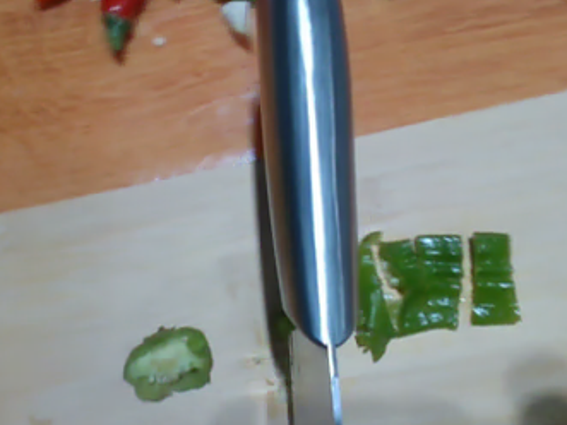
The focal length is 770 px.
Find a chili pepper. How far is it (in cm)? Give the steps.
Position in the image: (495, 311)
Opposite edges: (495, 233), (495, 324)
Size in pixels = 324 − 233 = 91 px
True size ≈ 3.6 cm
Depth = focal length × true size ÷ size in pixels = 770 × 3.6 ÷ 91 = 30.5 cm
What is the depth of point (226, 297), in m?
0.312
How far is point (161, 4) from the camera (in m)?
0.339
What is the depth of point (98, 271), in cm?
31.7
